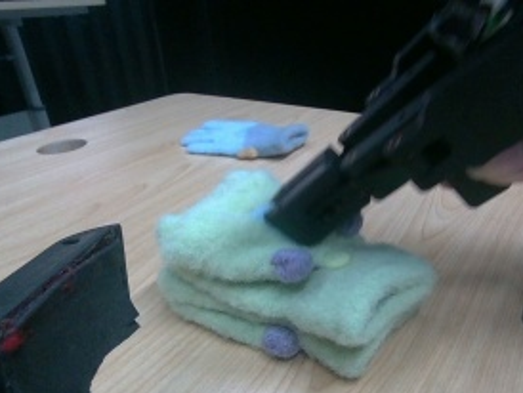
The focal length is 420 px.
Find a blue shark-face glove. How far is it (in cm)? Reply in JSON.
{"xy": [239, 138], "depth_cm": 40.4}
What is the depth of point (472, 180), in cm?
15.1
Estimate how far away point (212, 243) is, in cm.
17.2
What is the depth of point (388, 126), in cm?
14.2
